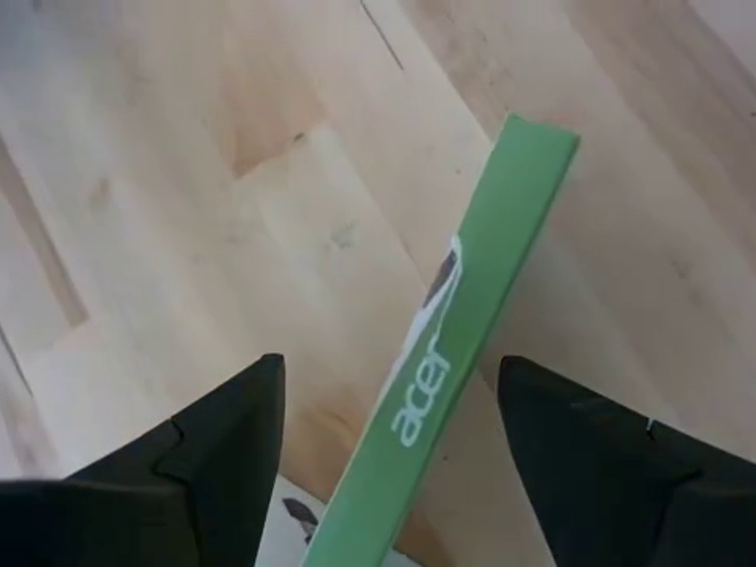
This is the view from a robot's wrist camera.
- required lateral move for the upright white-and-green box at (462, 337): right
